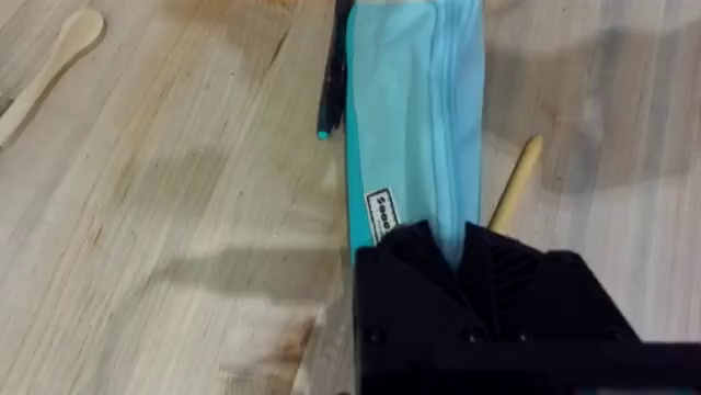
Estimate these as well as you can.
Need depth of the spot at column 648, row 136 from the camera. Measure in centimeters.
The distance from the camera to the spot at column 648, row 136 is 30.3 cm.
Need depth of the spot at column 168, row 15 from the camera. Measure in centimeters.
The distance from the camera to the spot at column 168, row 15 is 28.9 cm.
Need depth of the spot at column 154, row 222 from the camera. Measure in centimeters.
The distance from the camera to the spot at column 154, row 222 is 25.4 cm.
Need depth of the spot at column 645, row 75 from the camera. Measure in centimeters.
The distance from the camera to the spot at column 645, row 75 is 31.6 cm.
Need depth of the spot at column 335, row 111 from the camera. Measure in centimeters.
The distance from the camera to the spot at column 335, row 111 is 26.6 cm.
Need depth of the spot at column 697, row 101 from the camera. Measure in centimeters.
The distance from the camera to the spot at column 697, row 101 is 31.5 cm.
